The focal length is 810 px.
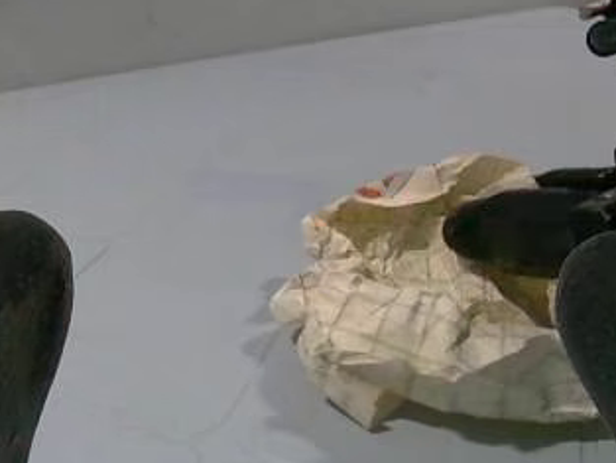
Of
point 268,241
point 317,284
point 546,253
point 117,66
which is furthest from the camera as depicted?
point 117,66

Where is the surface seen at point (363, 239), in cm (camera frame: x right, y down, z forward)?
(2.1, 0.3, 30.7)

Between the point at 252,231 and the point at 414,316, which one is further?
the point at 252,231

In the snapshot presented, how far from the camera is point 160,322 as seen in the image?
1.105 feet

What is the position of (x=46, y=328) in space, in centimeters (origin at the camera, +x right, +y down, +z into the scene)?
(-3.1, 1.1, 9.2)

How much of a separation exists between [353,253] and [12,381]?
227mm

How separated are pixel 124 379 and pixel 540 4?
77.2 centimetres

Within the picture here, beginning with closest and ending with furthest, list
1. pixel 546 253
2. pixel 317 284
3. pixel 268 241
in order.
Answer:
pixel 546 253 → pixel 317 284 → pixel 268 241

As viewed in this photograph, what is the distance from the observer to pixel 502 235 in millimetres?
261

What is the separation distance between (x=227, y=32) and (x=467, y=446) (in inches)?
25.47

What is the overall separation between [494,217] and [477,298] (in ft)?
0.089

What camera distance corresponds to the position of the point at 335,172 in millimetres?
487

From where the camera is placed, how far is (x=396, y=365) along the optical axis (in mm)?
260

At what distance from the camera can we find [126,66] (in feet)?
2.597

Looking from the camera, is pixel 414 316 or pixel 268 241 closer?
pixel 414 316

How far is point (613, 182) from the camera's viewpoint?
0.800 feet

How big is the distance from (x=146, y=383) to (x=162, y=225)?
141 mm

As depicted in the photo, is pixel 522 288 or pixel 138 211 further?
pixel 138 211

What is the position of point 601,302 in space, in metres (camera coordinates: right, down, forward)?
(0.035, 0.008, 0.097)

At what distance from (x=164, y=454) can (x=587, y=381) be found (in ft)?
0.622

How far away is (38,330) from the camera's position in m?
0.089

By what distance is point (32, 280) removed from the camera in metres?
0.087

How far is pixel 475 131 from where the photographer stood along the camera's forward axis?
552 mm
